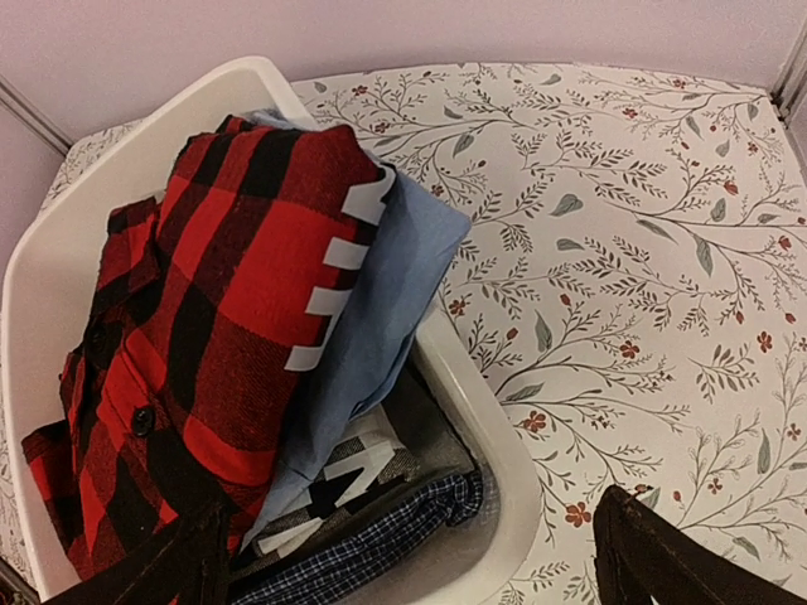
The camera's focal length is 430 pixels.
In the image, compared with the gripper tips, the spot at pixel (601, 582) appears lower.
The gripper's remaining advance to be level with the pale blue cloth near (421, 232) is 75 millimeters.
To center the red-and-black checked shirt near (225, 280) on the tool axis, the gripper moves 59 millimeters to the left and 38 millimeters up.
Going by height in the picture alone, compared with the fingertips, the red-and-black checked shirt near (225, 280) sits higher.
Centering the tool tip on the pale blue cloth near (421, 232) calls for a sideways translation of 4 millimeters to the right.
